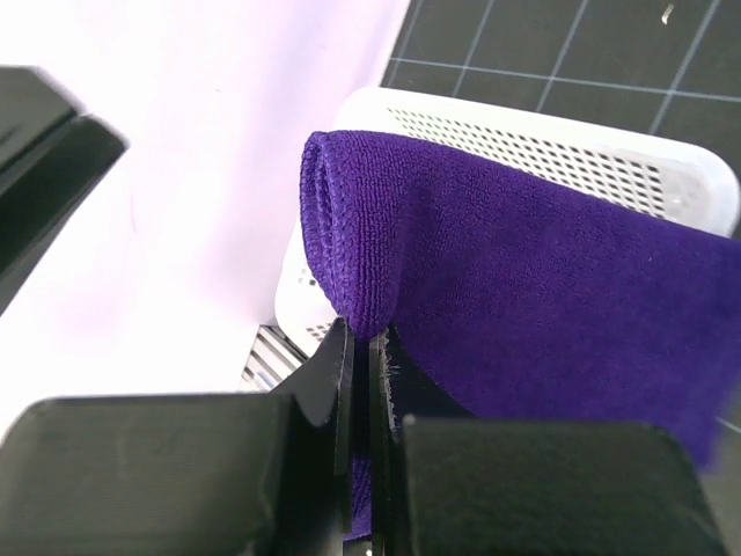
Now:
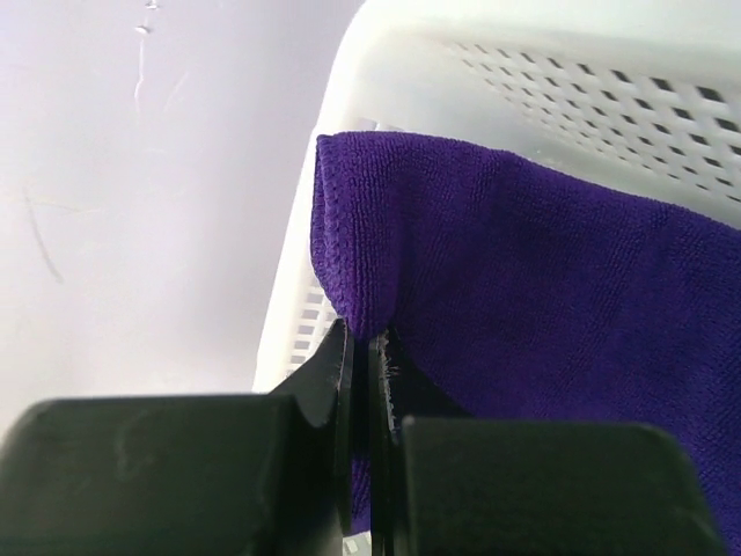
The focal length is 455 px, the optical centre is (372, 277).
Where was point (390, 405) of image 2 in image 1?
on the gripper
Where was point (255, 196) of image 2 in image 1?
[256, 194]
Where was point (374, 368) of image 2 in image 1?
on the gripper
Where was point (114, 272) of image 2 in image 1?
[168, 236]
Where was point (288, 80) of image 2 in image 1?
[283, 128]
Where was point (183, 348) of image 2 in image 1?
[196, 297]
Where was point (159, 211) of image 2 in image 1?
[202, 198]
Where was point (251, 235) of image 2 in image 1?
[250, 220]
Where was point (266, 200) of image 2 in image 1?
[262, 198]
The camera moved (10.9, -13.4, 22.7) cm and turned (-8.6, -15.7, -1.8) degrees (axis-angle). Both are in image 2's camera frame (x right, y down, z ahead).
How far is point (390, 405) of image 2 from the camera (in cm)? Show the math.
In image 1: it moves with the camera, so can't triangulate
Depth ≈ 8.0 cm
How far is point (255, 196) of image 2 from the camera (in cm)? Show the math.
In image 1: (256, 194)
Lens distortion: small
With the camera's turn undone = (256, 194) rotated by (8.6, 15.7, 1.8) degrees = (385, 123)
Shift in x = 385 - 255 = 130 px
Pixels from centre = 385 - 372 = 13 px
Depth = (focal length * move right - pixels from centre * move ahead) / shift = (455 * 10.9 - 13 * 22.7) / 130 = (4959.5 - 295.1) / 130 = 4664.4 / 130 = 35.9 cm
